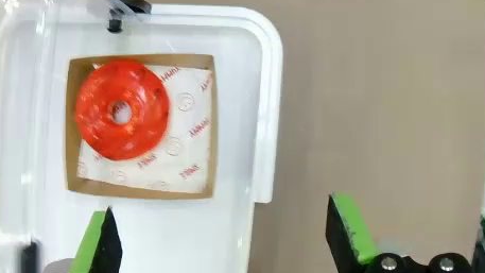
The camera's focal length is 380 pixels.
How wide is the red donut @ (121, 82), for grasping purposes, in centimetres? around 8.8 centimetres
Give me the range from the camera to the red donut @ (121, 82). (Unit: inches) around 13.5 inches
